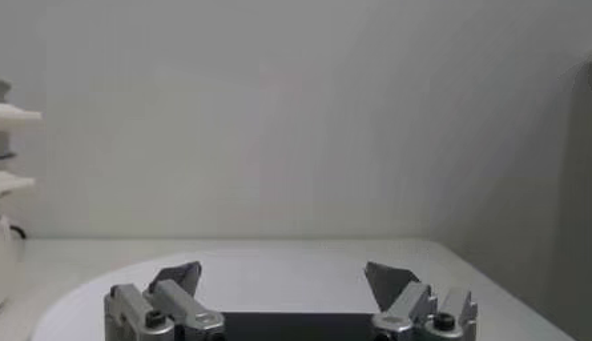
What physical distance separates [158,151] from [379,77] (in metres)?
0.362

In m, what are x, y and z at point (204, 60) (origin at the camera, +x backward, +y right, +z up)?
(-0.658, -0.142, 0.168)

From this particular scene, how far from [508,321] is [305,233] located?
33.4 centimetres

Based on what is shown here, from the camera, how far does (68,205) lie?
66.8cm

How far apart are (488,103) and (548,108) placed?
0.098 meters

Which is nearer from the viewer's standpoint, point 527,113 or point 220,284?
point 220,284

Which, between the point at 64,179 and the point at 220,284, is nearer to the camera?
the point at 220,284

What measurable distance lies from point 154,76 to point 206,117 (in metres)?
0.101

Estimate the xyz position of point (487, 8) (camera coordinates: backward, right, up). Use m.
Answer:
(-0.685, 0.291, 0.247)

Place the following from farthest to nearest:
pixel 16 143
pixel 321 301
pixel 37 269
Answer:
1. pixel 16 143
2. pixel 37 269
3. pixel 321 301

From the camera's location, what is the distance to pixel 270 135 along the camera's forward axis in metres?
0.679

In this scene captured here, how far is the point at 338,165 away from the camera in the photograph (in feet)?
2.275

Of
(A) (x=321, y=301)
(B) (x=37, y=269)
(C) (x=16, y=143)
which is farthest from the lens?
(C) (x=16, y=143)

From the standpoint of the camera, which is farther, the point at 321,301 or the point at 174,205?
the point at 174,205

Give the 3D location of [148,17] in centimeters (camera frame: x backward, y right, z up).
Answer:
(-64.4, -22.5, 23.1)

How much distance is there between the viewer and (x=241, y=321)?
0.158 metres

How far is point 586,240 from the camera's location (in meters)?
0.748

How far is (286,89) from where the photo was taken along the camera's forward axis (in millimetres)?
672

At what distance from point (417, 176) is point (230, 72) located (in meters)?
0.335

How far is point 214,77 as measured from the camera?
0.662m

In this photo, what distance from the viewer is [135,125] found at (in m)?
0.662

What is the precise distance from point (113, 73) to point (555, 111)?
695 mm

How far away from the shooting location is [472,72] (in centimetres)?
69.5
